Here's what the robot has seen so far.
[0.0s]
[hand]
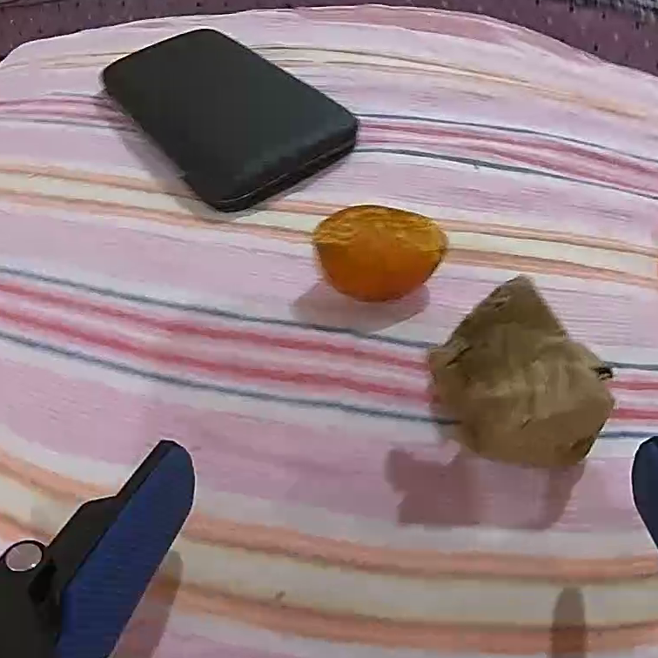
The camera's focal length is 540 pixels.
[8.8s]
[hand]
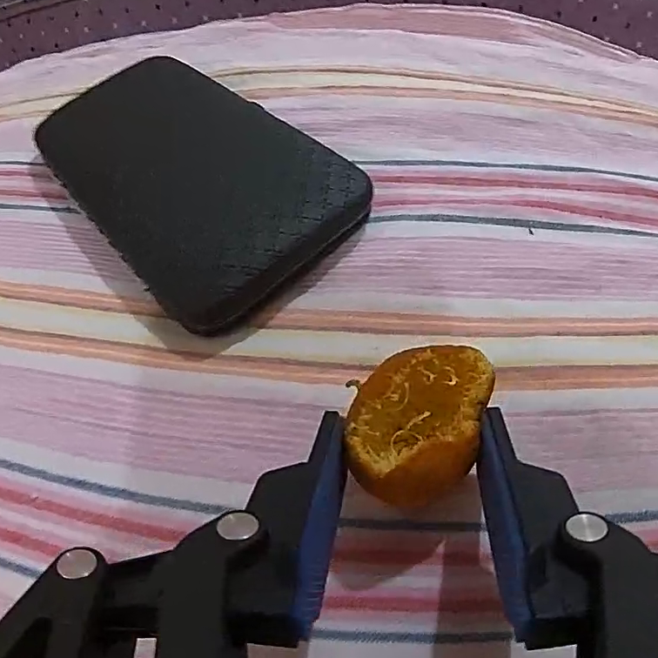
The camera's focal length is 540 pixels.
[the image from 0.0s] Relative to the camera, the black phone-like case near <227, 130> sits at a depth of 0.221 metres.
